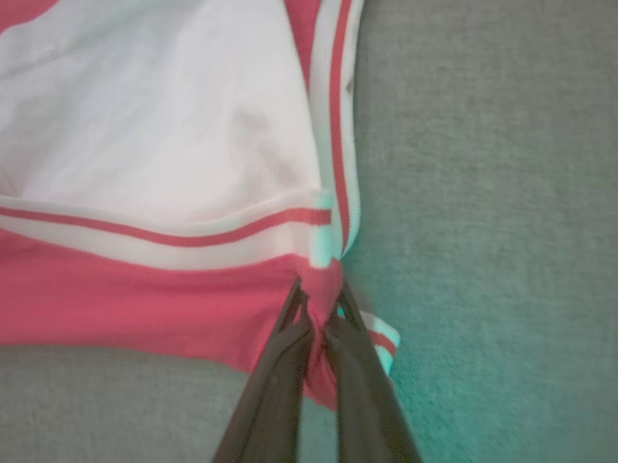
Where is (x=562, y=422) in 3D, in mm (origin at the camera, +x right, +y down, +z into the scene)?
(85, 64, 97)

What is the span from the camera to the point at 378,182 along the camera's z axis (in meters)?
0.12

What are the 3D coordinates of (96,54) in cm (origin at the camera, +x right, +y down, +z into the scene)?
(-8.5, -7.1, 13.2)

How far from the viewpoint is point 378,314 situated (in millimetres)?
110

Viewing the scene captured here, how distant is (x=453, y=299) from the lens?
0.351 ft

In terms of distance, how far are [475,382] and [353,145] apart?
0.09m

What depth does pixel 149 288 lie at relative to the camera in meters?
0.12

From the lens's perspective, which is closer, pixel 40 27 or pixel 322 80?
pixel 322 80

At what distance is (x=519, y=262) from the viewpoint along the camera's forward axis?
10.5 centimetres

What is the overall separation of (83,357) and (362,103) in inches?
5.91

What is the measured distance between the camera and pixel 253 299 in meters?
0.11

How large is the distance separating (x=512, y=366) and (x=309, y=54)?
0.426 ft

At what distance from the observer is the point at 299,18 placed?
0.407 feet

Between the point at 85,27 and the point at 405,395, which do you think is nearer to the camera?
the point at 405,395

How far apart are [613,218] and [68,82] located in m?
0.21

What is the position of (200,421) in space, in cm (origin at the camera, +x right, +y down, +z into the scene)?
(-4.2, 7.3, 11.6)

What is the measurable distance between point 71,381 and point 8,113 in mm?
113

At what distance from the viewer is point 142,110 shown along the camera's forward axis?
0.419 feet

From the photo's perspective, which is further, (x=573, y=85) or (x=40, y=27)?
(x=40, y=27)

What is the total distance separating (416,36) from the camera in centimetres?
12.4

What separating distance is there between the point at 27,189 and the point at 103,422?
3.92 inches
